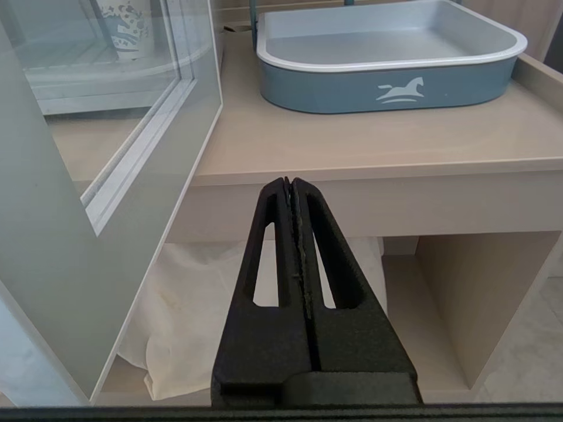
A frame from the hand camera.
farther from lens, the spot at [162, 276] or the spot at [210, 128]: The spot at [162, 276]
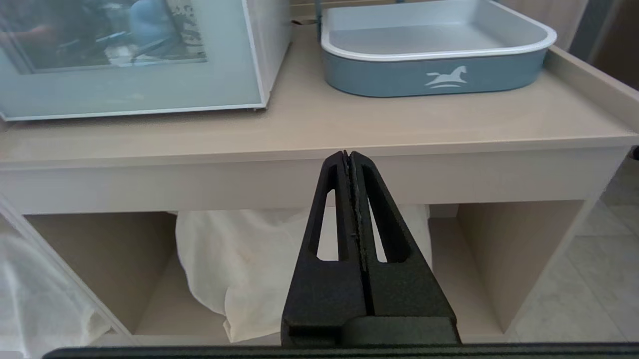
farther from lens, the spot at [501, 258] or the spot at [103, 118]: The spot at [501, 258]
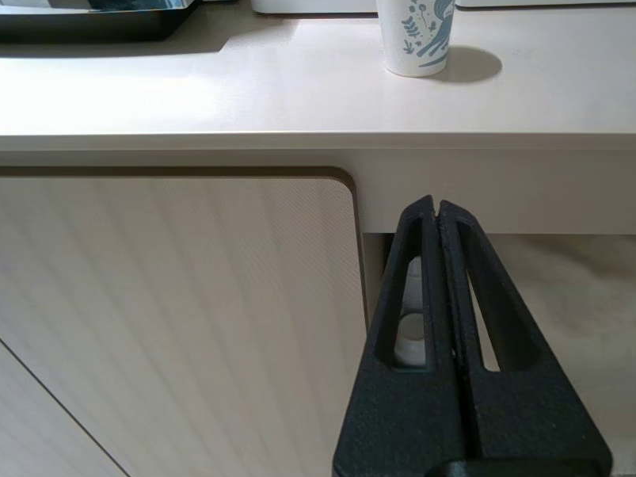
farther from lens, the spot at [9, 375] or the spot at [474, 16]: The spot at [9, 375]
